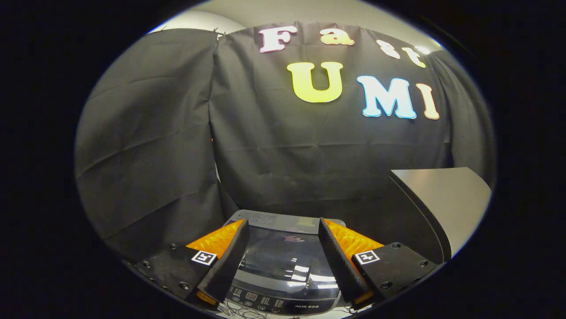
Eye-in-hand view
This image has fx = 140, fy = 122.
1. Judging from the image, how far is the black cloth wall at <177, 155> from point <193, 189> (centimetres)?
21.4 centimetres
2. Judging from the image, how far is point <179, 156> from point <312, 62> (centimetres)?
88.9 centimetres
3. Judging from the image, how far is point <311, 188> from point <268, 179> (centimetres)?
24.9 centimetres
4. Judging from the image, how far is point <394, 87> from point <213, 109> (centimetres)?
102.2 centimetres
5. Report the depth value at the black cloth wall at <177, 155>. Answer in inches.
21.0 inches
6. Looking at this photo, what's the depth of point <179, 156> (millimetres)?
547 millimetres
